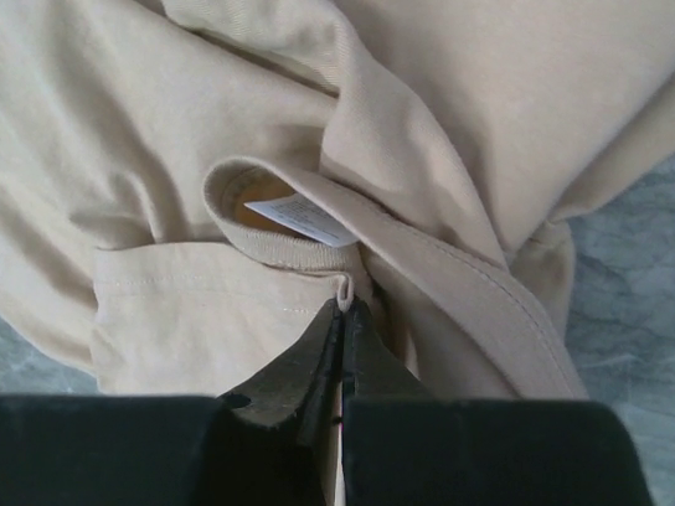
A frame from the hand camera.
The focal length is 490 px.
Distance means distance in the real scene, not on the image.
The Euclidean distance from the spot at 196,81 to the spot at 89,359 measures 19.4 centimetres.
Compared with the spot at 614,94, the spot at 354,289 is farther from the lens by 3.6 centimetres.
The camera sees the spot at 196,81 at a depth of 16.5 centimetres.
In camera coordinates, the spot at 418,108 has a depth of 13.4 centimetres.
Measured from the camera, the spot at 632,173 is 13.2 centimetres away.
